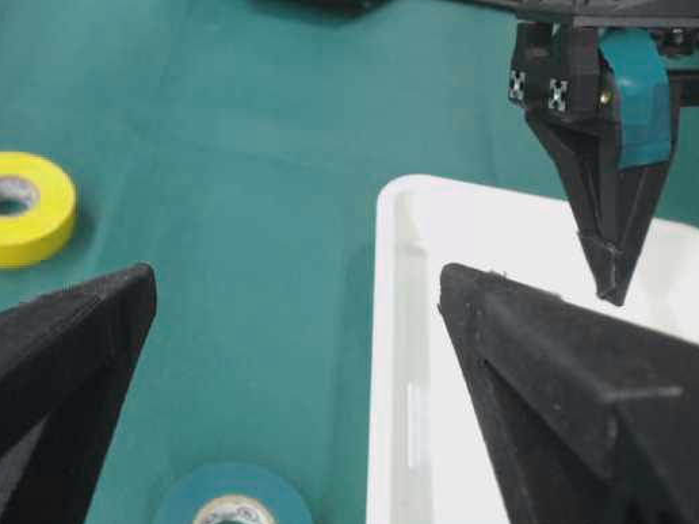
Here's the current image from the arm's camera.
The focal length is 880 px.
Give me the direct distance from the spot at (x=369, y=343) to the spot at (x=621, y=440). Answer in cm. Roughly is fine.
39 centimeters
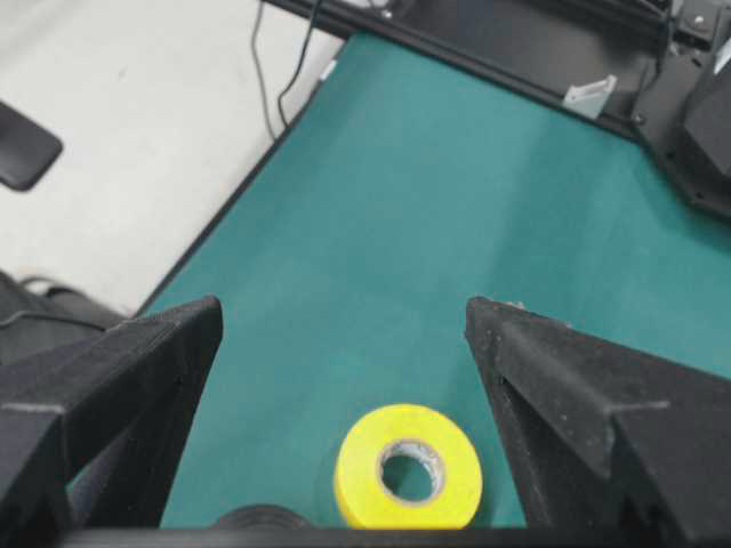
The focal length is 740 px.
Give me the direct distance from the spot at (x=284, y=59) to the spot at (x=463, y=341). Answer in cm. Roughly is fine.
26 centimeters
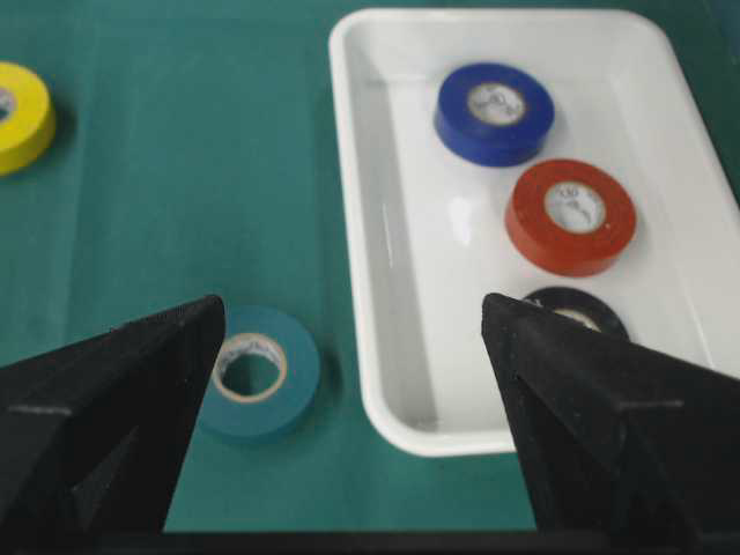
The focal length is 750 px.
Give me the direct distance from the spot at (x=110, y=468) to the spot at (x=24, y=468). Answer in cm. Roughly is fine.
4 centimeters
